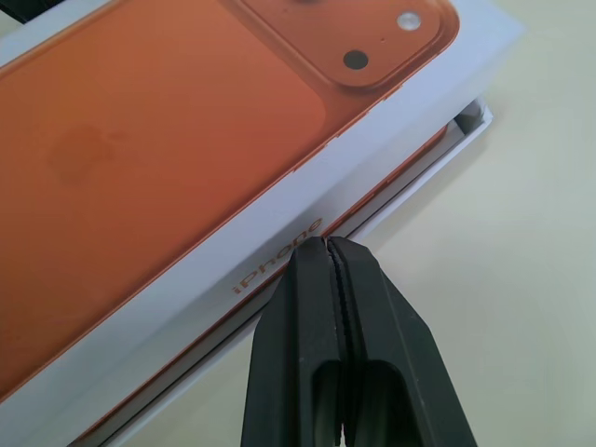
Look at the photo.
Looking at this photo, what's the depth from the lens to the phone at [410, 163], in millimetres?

117 millimetres

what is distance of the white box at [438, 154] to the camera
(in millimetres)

122 millimetres

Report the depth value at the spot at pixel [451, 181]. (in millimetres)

142 millimetres

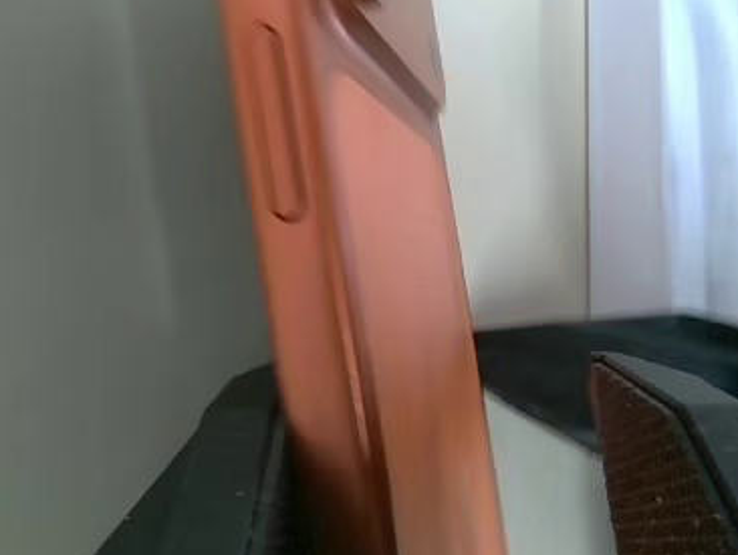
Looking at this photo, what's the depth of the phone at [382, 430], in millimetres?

76 millimetres

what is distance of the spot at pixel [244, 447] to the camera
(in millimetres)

74 millimetres

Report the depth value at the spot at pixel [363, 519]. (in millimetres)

74 millimetres

